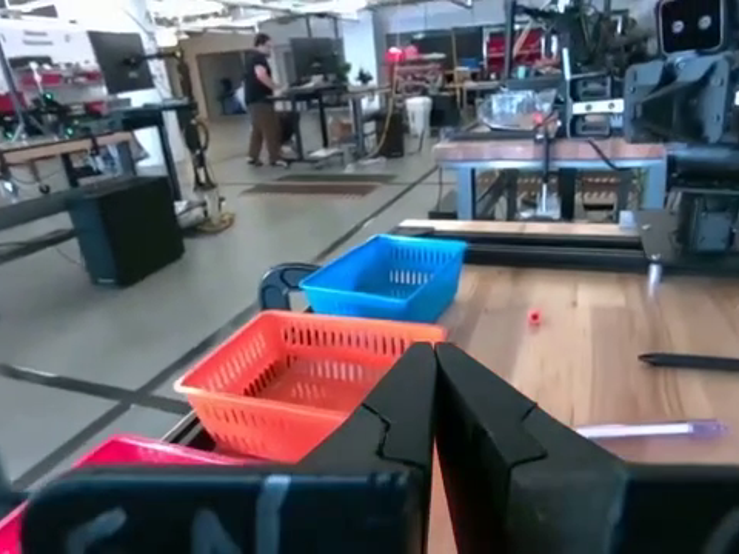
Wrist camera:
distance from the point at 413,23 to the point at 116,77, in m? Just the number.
2.56
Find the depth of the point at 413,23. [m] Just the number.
4.57
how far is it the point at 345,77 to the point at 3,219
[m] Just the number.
3.10
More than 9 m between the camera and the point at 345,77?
no
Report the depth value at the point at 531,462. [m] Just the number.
0.06
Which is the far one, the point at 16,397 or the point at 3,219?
point at 3,219
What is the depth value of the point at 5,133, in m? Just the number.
3.43
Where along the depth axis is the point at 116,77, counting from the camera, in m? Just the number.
3.65
